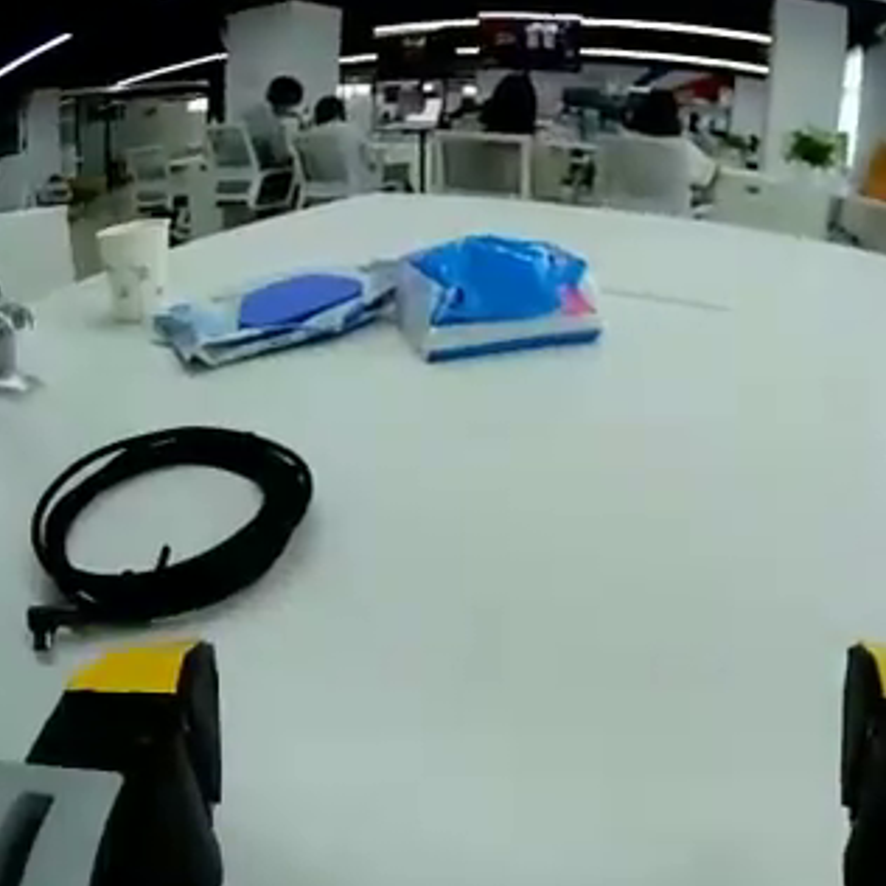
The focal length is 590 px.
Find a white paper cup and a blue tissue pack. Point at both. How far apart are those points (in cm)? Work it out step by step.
White paper cup: at (133, 250), depth ≈ 44.0 cm
Blue tissue pack: at (480, 292), depth ≈ 40.7 cm
Offset across the image ≈ 31.9 cm
Depth offset = 44.0 - 40.7 = 3.3 cm
Total distance = √(offset across the image² + depth offset²) = √(31.9² + 3.3²) = 32.1 cm
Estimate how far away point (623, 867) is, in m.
0.112
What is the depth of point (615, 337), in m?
0.461
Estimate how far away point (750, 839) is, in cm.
11.6
